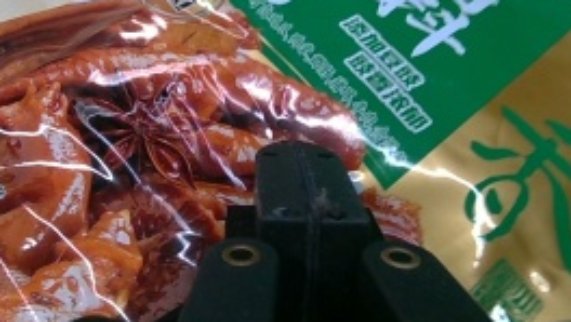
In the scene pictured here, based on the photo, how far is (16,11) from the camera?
0.133 meters

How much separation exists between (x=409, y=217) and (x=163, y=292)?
0.067 m

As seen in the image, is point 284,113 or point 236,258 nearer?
point 236,258

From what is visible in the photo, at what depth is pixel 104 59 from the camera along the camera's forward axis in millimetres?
117

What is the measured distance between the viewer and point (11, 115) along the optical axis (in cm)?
10.8

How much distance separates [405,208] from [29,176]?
9.3cm

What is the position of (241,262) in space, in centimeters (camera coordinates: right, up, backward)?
(-0.7, -1.5, -6.9)

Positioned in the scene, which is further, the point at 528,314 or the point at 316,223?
the point at 528,314

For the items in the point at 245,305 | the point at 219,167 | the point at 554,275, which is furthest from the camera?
the point at 554,275

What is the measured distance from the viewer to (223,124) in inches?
4.68

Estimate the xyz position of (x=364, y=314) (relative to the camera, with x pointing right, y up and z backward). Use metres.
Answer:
(0.012, -0.023, -0.072)

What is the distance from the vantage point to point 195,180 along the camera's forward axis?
0.102m

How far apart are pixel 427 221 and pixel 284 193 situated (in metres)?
0.056

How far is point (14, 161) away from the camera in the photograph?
0.349 feet

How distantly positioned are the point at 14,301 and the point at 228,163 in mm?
56

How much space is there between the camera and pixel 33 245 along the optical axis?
0.103m

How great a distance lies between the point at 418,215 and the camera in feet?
0.409

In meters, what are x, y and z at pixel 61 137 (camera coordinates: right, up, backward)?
(-0.054, 0.006, -0.109)

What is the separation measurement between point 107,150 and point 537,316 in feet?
0.365

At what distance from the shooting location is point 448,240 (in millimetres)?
123

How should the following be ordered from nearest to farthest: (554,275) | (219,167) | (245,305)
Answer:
(245,305) < (219,167) < (554,275)

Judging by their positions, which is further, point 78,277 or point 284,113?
point 284,113
